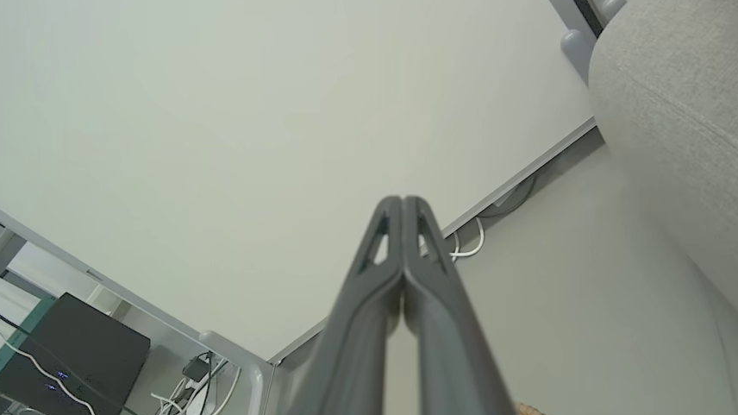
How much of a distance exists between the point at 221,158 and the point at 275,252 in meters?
0.22

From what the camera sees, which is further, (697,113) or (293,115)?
(293,115)

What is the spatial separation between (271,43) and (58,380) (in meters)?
1.65

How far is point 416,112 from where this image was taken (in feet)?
2.35

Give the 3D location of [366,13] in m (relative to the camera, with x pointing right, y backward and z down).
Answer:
(-0.003, -0.632, -0.297)

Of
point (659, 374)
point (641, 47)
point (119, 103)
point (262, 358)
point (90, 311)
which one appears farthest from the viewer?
point (90, 311)

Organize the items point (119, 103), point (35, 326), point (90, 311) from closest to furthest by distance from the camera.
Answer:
point (119, 103)
point (35, 326)
point (90, 311)

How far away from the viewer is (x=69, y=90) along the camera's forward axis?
69.2 cm

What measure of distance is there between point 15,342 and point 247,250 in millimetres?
1255

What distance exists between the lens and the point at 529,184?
2.833ft

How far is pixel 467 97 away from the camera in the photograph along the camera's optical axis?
0.70 metres

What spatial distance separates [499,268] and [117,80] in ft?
2.37

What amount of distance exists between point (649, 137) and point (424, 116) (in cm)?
44.1

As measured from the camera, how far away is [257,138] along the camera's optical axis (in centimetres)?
74.1

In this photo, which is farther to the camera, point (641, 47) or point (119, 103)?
point (119, 103)

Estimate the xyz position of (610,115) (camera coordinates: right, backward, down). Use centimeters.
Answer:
(23.0, -37.7, -8.8)

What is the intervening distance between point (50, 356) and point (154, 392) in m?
0.39

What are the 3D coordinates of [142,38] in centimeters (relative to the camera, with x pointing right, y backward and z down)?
(-34.2, -65.1, -25.7)

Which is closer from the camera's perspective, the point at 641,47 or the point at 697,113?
the point at 697,113

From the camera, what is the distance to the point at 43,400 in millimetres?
1568

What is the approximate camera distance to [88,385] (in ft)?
5.77

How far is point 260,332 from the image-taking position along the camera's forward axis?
995mm

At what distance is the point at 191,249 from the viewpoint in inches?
34.09
